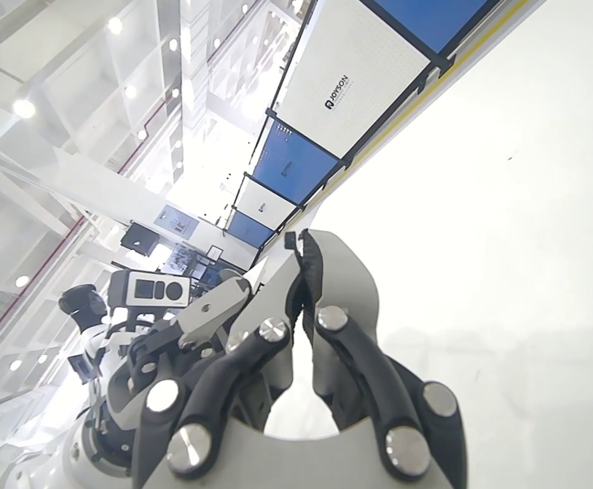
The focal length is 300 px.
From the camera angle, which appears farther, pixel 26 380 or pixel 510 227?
pixel 26 380

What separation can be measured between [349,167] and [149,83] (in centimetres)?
478.9

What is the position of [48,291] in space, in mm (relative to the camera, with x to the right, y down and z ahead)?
(-4461, 860, 5205)

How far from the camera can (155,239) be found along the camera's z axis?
18.336 ft

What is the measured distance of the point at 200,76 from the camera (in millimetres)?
5946

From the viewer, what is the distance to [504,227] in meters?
0.205

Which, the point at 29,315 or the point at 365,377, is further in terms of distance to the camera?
the point at 29,315

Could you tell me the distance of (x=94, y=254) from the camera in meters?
5.708

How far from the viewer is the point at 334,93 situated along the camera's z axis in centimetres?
263.5

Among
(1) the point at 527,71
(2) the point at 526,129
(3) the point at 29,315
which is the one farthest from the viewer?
(3) the point at 29,315

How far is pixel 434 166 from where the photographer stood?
332 mm

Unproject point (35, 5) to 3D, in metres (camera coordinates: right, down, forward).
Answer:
(-3.433, -3.142, 3.933)

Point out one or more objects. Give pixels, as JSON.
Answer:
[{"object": "zip tie", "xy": [290, 241]}]

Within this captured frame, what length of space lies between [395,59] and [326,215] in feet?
7.092

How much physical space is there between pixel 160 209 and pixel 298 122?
3462 mm

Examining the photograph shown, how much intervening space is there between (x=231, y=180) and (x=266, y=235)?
1.504m

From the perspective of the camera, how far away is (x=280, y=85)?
9.180 ft

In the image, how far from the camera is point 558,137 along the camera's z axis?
0.656ft
